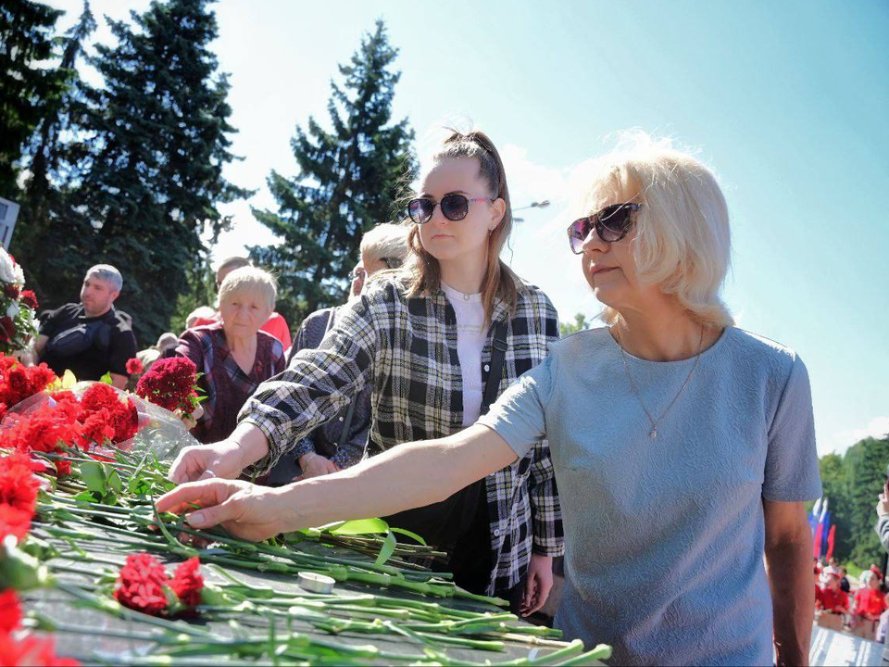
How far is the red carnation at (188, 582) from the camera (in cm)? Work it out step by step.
Endpoints: (188, 558), (188, 608)
Actual size ≈ 6.7 cm
Size in the image = 608 − 558 = 50 px
Focal length ≈ 770 px
Distance from the camera = focal length × actual size / size in the image = 770 × 6.7 / 50 = 103.2 cm
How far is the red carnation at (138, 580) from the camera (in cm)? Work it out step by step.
Endpoints: (143, 552), (143, 613)
Actual size ≈ 7.6 cm
Size in the image = 613 − 552 = 61 px
Distance from the camera = focal length × actual size / size in the image = 770 × 7.6 / 61 = 95.9 cm
